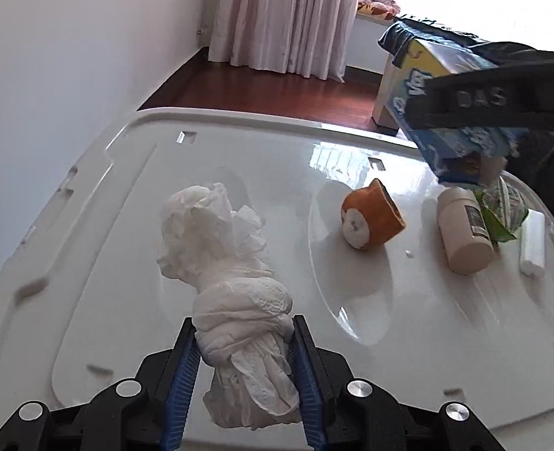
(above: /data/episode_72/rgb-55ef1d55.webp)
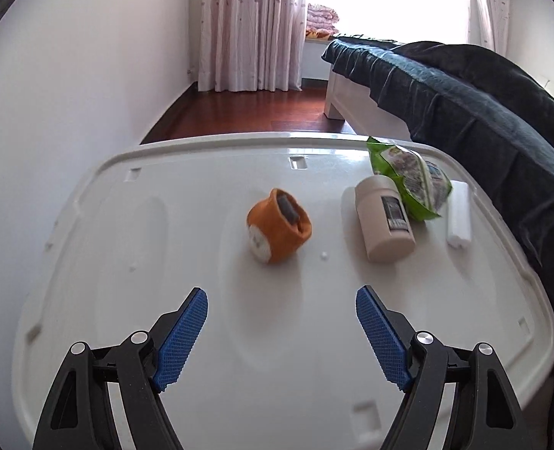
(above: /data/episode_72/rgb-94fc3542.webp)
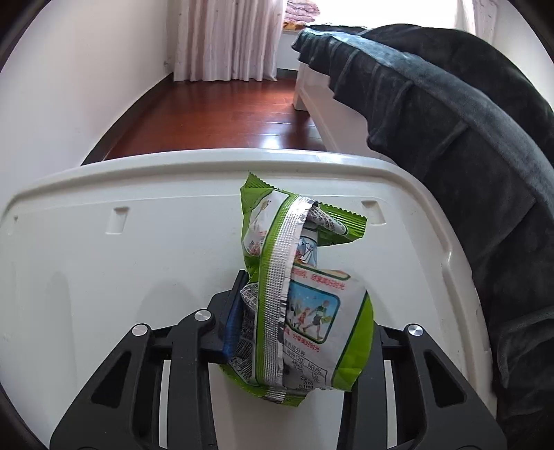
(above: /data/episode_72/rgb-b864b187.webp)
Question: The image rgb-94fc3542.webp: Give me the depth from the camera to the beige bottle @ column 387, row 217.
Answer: 18.5 cm

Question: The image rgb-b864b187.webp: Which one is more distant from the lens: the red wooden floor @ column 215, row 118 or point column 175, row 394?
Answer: the red wooden floor @ column 215, row 118

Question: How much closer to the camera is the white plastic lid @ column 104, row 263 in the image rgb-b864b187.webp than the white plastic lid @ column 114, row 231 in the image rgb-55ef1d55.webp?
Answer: 11.7 cm

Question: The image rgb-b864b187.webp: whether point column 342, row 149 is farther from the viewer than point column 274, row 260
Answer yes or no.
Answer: yes

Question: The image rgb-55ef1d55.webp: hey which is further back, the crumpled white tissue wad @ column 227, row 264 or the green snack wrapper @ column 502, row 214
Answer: the green snack wrapper

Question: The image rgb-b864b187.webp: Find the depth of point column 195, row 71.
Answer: 121.4 cm

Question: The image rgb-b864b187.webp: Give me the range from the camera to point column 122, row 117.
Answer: 77.1 cm

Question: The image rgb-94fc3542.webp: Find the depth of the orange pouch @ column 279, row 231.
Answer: 17.5 cm

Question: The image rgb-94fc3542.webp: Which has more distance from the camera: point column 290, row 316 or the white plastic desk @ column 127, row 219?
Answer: the white plastic desk @ column 127, row 219

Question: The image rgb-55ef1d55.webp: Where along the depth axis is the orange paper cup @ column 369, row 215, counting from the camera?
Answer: 25.8 cm

